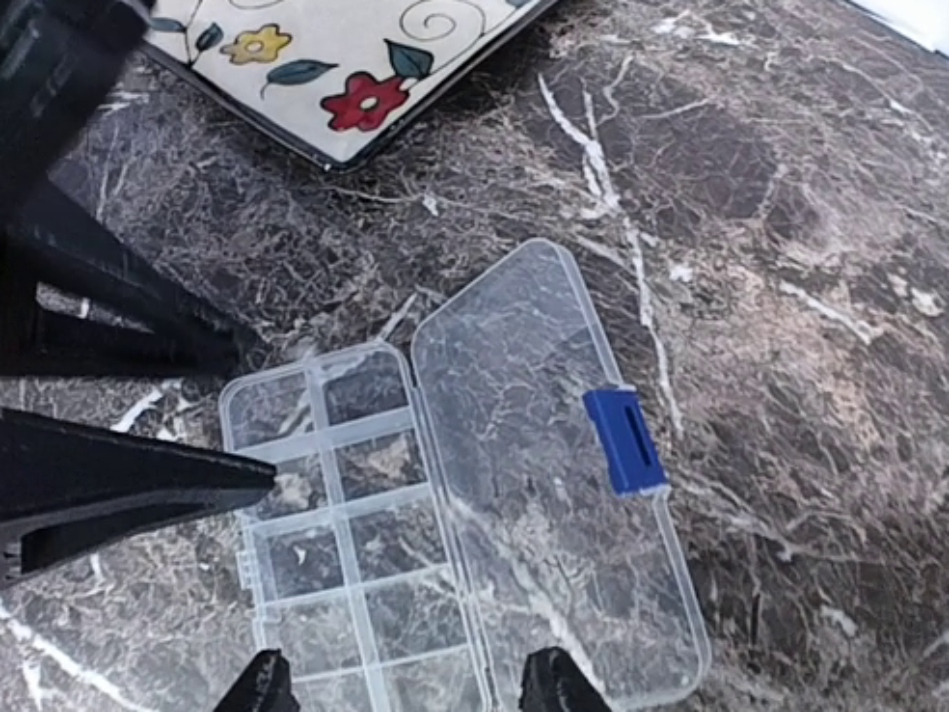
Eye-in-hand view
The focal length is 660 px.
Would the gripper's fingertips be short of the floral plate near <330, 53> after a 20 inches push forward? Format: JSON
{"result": false}

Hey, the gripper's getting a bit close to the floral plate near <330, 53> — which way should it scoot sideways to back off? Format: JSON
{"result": "right"}

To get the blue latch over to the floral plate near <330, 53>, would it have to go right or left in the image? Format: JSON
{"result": "left"}

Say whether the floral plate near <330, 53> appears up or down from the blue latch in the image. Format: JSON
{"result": "up"}

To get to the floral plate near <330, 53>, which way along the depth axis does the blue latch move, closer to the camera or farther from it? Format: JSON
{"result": "farther"}

